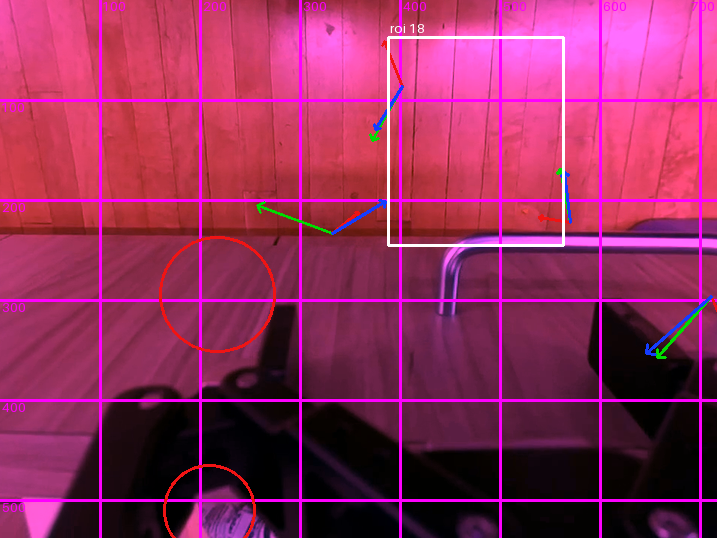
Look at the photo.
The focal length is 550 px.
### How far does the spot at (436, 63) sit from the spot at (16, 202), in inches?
29.7 inches.

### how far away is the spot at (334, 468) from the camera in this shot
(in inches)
3.2 inches.

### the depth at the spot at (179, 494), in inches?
4.1 inches.

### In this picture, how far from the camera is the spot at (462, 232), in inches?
37.0 inches.

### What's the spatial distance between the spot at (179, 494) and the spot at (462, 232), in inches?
34.2 inches.

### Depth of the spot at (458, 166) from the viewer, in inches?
35.6 inches.

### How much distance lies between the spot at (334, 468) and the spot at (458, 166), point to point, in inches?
34.0 inches.

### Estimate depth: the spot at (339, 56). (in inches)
33.5 inches.

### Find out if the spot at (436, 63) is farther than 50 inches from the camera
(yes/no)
No.

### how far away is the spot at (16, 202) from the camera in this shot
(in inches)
36.9 inches.

